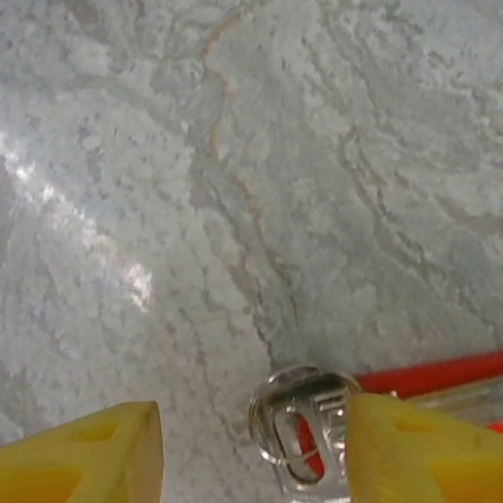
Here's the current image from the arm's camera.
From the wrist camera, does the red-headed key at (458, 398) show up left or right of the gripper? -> right
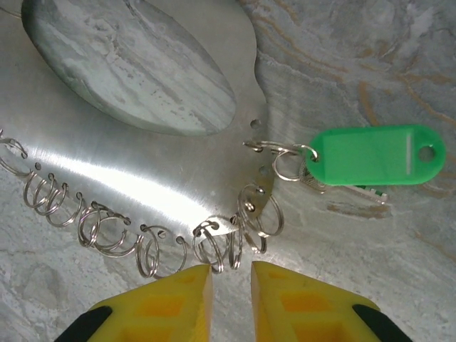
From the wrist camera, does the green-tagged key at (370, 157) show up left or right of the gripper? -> right
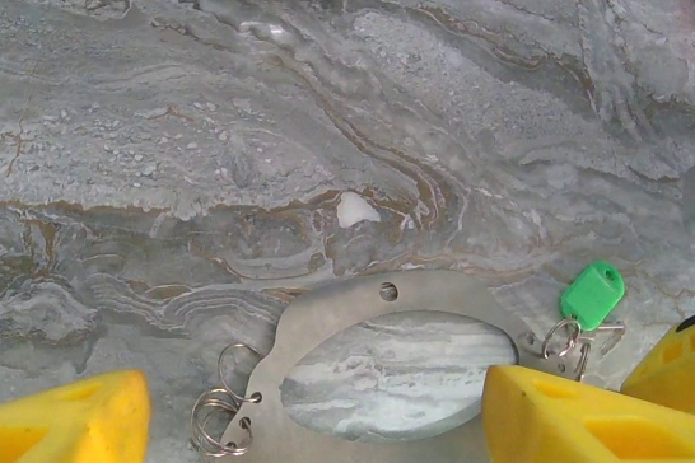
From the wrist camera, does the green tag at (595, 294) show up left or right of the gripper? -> right
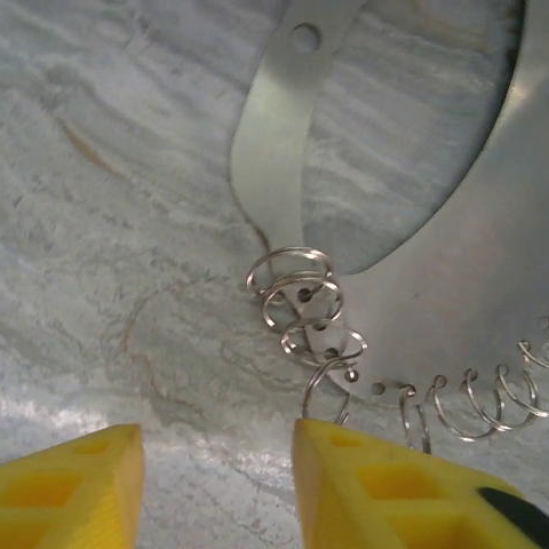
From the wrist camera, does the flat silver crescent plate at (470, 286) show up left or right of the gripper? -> right
